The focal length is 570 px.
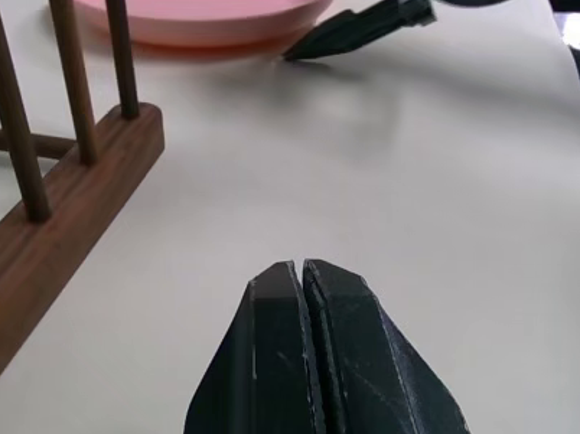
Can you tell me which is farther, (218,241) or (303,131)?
(303,131)

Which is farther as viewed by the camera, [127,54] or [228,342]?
[127,54]

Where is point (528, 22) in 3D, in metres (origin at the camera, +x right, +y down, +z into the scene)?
(0.172, -0.141, 0.429)

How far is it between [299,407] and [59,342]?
13.1 cm

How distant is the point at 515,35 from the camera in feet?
1.331

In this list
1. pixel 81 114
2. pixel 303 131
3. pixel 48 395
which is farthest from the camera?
pixel 303 131

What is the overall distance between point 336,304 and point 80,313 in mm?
128

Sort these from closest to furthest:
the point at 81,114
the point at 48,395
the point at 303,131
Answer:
the point at 48,395
the point at 81,114
the point at 303,131

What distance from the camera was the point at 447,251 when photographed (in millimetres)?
219

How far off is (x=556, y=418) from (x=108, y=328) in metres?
0.135

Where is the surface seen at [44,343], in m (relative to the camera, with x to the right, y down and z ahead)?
(-0.076, 0.039, 0.170)

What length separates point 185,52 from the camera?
1.166 feet

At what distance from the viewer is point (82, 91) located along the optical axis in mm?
202

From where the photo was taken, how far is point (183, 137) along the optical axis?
274 millimetres

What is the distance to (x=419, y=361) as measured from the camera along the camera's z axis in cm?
7.3

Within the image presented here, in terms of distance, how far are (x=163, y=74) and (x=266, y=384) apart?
29.2cm

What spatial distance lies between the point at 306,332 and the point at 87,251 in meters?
0.148

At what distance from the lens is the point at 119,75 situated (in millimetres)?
235

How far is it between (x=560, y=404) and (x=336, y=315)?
0.125m

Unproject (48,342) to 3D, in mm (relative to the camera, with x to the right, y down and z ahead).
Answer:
(-75, 39, 170)

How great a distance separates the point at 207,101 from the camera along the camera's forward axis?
306mm

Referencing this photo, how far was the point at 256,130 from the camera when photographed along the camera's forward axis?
0.283 meters

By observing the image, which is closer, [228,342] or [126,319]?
[228,342]
